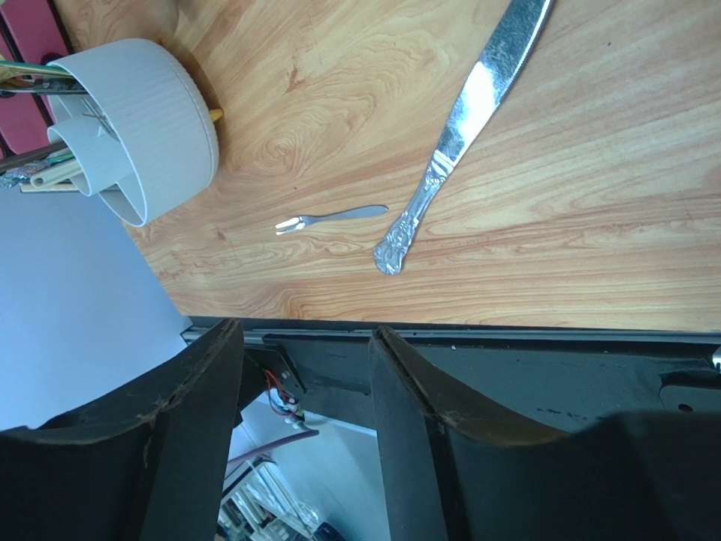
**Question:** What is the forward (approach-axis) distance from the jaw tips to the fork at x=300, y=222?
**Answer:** 21.8 centimeters

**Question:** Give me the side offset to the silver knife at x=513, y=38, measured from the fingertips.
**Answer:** Right 9.2 centimeters

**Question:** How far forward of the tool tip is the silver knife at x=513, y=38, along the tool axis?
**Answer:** 13.1 centimeters

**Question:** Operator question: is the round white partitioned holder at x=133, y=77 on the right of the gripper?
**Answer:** No

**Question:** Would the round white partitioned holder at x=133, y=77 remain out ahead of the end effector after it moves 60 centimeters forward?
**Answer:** No

